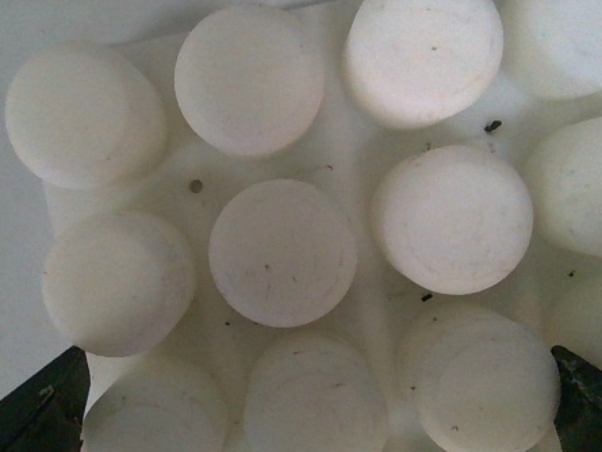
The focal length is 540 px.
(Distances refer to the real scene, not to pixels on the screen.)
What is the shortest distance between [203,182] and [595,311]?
3.03 inches

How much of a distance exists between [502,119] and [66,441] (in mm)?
98

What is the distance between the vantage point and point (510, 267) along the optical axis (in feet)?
0.303

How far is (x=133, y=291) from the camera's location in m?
0.088

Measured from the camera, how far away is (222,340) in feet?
0.352

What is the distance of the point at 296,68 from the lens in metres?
0.088

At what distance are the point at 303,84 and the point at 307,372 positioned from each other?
48 millimetres

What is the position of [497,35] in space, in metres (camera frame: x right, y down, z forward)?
(0.032, -0.031, 0.090)

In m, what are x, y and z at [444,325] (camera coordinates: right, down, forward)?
(0.025, 0.018, 0.098)

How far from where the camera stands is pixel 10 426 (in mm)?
71

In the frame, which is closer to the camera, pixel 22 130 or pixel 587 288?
pixel 22 130

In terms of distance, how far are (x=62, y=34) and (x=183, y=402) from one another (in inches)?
3.06

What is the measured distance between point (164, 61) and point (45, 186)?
3.4 cm

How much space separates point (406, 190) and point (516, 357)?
0.033m

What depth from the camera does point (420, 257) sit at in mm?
92

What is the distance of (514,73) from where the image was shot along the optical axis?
10.3 centimetres

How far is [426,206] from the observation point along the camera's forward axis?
9.1cm

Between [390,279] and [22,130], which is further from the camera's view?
[390,279]

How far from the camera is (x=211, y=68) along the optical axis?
0.088m

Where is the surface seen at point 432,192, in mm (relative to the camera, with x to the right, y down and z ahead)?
(21, -5, 91)
